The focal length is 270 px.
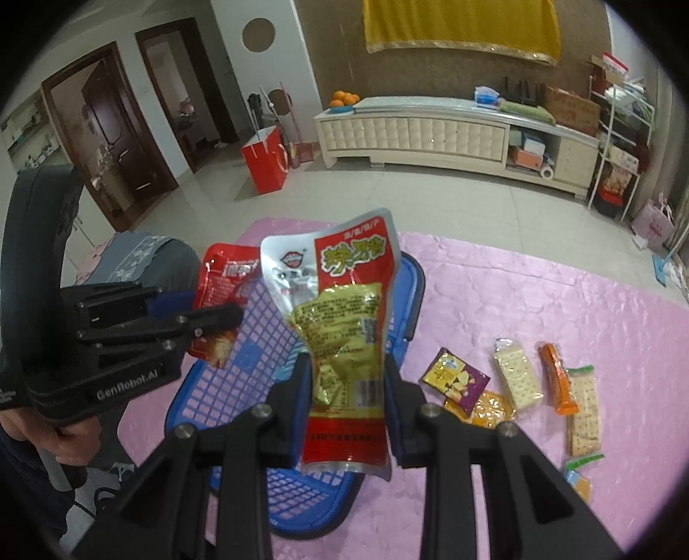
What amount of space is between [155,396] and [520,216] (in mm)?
1463

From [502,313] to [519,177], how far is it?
1318 mm

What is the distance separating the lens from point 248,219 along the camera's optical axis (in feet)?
4.660

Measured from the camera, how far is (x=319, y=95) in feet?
4.968

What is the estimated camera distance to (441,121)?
110.6 centimetres

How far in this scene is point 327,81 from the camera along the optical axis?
140.7 cm

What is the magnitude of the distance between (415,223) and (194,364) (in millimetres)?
1084

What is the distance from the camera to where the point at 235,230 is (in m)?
1.382

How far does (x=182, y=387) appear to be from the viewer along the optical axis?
20.0cm

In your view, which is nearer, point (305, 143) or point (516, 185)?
point (516, 185)

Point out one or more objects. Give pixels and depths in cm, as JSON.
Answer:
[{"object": "purple packet", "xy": [457, 379], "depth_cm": 26.7}, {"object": "orange stick", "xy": [556, 379], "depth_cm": 22.3}]

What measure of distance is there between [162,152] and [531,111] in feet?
10.117

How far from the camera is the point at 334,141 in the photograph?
1.441 meters

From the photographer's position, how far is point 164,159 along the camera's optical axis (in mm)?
1996

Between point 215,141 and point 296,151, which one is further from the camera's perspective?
point 215,141

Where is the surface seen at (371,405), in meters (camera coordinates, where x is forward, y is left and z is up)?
(0.111, -0.012, -0.051)

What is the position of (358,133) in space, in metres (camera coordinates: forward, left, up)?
(1.344, -0.075, 0.929)

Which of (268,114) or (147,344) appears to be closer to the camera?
(147,344)
